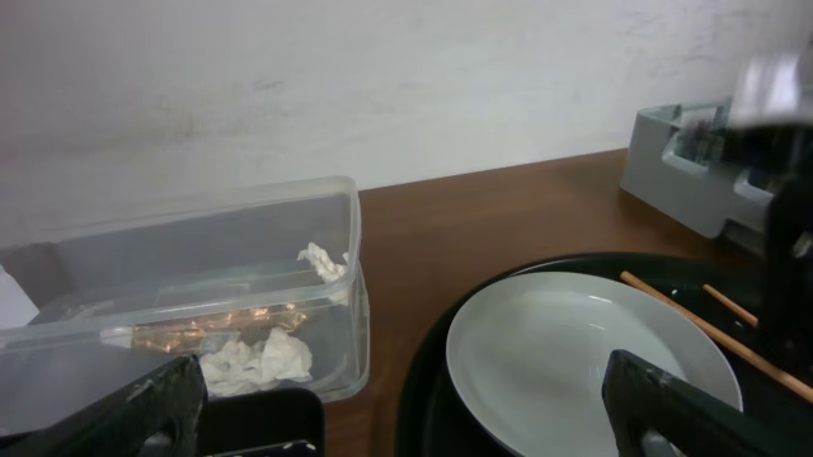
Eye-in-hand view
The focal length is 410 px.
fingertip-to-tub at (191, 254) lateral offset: 0.224 meters to the left
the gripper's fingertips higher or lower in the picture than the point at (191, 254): Lower
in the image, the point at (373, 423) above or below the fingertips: Below
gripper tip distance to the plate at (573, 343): 0.271 meters
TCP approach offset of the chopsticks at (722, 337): 0.173 meters
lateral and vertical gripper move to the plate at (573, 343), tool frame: 0.132 meters to the right, 0.152 meters down
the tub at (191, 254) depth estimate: 0.426 meters
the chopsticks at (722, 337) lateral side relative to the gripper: Right
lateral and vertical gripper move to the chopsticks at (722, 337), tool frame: 0.240 meters to the right, 0.138 meters down
